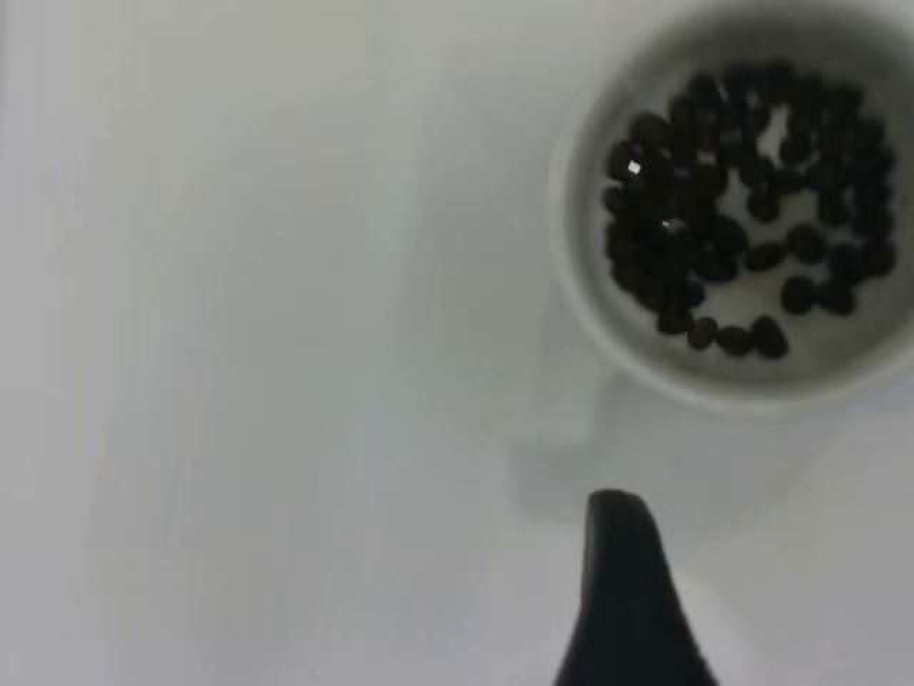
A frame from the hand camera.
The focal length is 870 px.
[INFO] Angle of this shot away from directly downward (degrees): 17°
